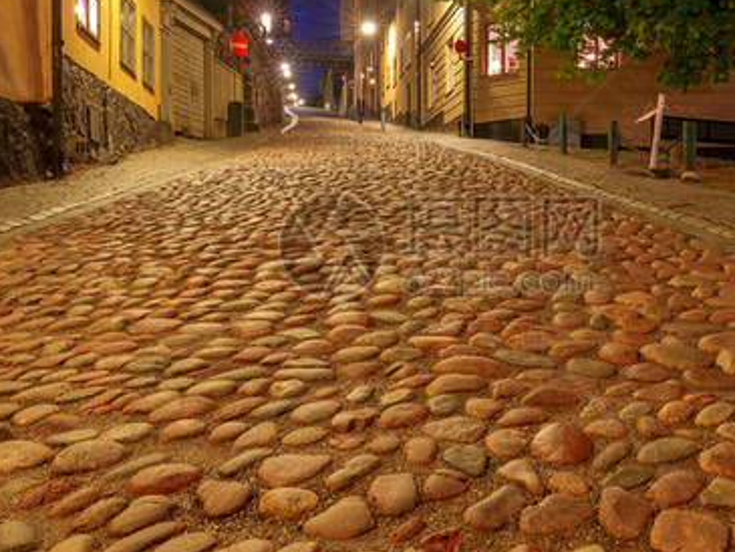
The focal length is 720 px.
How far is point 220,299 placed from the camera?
4227 mm

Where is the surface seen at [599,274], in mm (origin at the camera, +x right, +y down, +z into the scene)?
(1480, -13, 4381)

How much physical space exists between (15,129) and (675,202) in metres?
7.99

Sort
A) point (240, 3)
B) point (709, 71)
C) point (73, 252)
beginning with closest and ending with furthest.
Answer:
point (73, 252)
point (709, 71)
point (240, 3)

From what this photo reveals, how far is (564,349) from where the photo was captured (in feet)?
10.2

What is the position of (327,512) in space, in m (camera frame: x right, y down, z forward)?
(-0.10, 0.64, 1.99)

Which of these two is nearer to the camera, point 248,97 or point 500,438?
point 500,438

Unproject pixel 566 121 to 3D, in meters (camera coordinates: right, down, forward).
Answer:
(4.40, -3.37, 15.04)

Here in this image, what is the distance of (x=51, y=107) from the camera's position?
10294 millimetres

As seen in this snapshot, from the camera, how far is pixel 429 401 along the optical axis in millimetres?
2663

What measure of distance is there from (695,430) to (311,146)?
1493cm

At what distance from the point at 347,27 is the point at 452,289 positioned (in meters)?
62.2

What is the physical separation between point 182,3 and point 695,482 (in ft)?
66.7

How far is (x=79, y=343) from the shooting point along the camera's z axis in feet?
11.8

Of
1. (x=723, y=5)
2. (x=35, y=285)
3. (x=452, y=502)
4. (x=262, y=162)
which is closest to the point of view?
(x=452, y=502)

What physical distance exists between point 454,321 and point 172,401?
4.71ft

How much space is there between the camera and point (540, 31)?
36.4ft

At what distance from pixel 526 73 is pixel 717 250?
48.0 ft

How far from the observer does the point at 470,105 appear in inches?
834

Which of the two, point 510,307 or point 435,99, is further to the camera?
point 435,99

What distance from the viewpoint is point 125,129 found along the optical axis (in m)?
14.4

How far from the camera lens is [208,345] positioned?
3466 mm

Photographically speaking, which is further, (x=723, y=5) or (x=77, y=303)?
(x=723, y=5)
